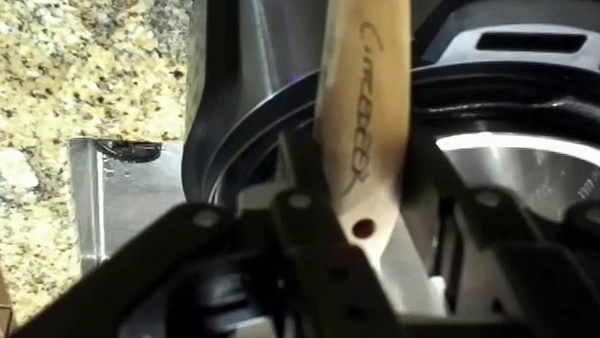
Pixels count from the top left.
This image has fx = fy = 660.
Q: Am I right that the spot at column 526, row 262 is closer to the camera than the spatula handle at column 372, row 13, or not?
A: yep
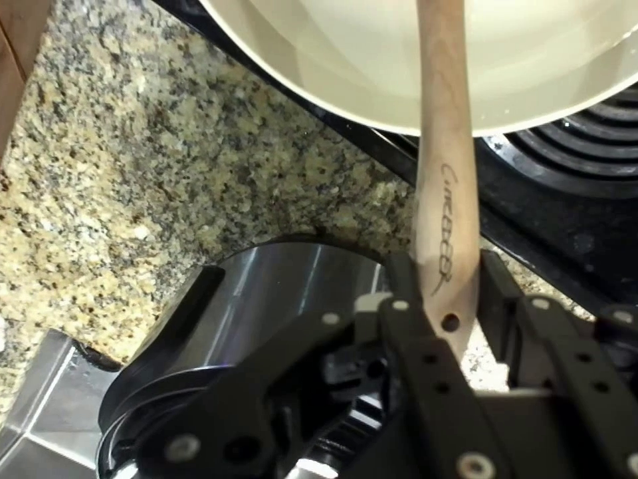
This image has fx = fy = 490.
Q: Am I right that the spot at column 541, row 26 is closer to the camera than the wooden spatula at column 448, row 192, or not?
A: nope
